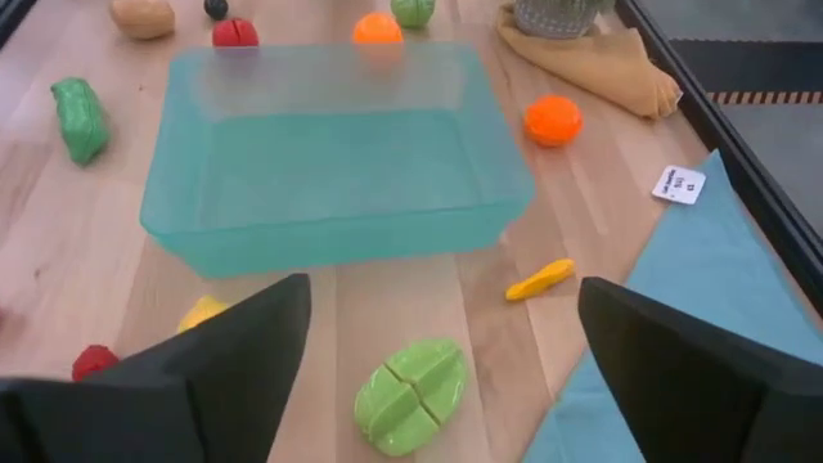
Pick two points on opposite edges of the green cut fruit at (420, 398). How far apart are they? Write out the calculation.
Actual size ≈ 4.8 cm
Edge pixels: (381, 365), (446, 421)
Size in pixels = √((446 - 381)² + (421 - 365)²) = 86 px
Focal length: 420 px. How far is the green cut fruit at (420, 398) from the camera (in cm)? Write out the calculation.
Distance from the camera = focal length · actual size / size in pixels = 420 · 4.8 / 86 = 23.4 cm
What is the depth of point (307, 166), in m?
0.370
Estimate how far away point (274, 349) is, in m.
0.083
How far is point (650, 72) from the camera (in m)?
0.436
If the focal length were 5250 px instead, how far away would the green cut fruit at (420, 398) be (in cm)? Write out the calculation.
Distance from the camera = focal length · actual size / size in pixels = 5250 · 4.8 / 86 = 293.0 cm
